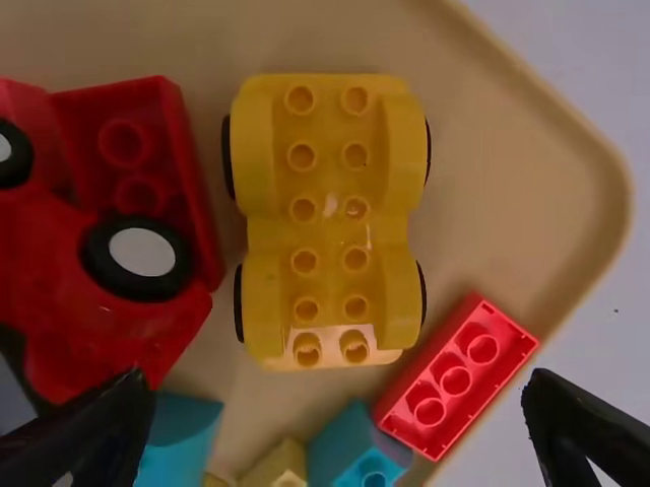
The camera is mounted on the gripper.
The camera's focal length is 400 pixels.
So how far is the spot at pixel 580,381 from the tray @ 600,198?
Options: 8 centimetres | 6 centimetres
8 centimetres
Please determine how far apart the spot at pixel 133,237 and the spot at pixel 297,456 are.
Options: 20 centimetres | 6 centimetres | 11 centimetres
11 centimetres
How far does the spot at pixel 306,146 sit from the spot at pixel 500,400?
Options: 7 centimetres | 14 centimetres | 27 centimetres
14 centimetres
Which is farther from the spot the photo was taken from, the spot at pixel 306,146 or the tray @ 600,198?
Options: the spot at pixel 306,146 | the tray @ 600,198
the tray @ 600,198
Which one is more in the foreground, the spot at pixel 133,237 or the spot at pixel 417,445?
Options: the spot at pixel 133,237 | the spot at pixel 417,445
the spot at pixel 133,237
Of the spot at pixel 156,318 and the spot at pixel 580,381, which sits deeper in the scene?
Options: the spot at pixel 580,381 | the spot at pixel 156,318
the spot at pixel 580,381
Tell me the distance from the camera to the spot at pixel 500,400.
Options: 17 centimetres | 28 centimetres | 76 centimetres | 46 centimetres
17 centimetres
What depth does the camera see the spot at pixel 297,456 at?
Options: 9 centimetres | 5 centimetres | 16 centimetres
16 centimetres
